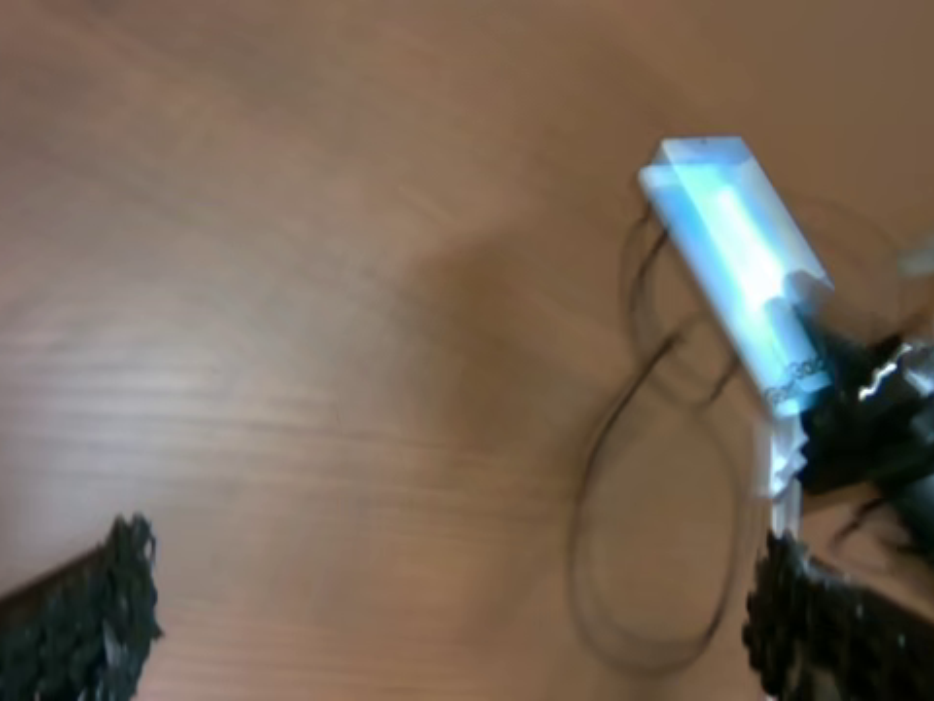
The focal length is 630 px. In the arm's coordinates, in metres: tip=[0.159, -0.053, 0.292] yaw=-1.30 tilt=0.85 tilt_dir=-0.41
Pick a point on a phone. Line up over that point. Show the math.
Phone: pixel (726, 221)
Going straight down, the gripper lands at: (130, 486)
Offset right in the image ≈ 0.255 m
Offset up in the image ≈ 0.148 m
Image right, in the arm's axes = (cos(yaw), sin(yaw)) = (cos(-1.30), sin(-1.30)) = (0.267, -0.964)
Image up, in the arm's axes = (-sin(yaw), cos(yaw)) = (0.964, 0.267)
Move = offset right · image right + offset up · image up = 0.255 · (0.267, -0.964) + 0.148 · (0.964, 0.267) = (0.211, -0.206) m
New position = tip + move = (0.159, -0.053) + (0.211, -0.206) = (0.370, -0.259) m
Length of the move = √(0.211² + (-0.206)²) = 0.295 m
Lined up before moving (within 0.02 m)? 0.295 ≥ 0.02, so no
